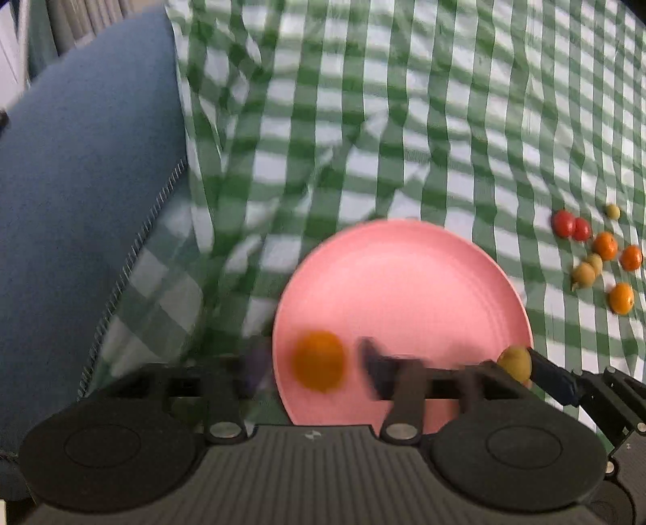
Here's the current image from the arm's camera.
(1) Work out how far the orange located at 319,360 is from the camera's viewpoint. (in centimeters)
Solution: 18.1
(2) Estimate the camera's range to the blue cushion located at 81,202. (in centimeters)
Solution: 14.2
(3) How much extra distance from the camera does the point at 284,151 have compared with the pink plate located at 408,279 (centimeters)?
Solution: 6.1
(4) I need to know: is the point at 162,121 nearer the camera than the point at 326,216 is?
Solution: Yes.
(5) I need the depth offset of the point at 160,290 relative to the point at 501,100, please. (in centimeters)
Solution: -12.4
